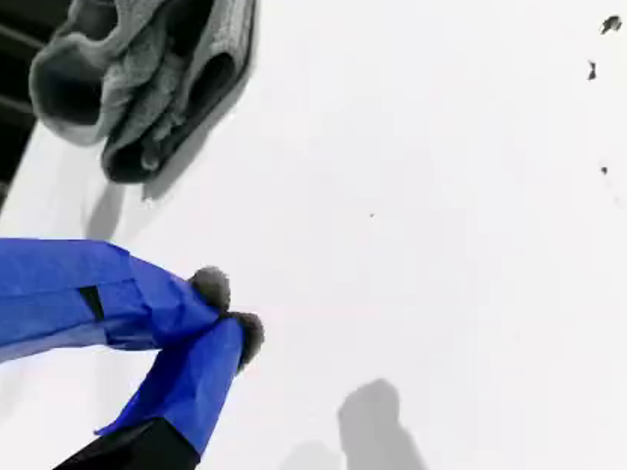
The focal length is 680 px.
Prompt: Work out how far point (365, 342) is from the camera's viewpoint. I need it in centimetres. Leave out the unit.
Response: 16.0

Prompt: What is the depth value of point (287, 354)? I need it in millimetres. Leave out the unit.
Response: 185

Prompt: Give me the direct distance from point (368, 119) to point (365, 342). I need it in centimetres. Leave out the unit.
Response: 6.1

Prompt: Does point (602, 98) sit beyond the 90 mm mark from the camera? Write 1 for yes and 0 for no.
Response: 1

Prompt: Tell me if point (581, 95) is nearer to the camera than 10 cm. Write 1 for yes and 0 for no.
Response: 0

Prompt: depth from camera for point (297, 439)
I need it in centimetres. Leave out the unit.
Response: 17.1

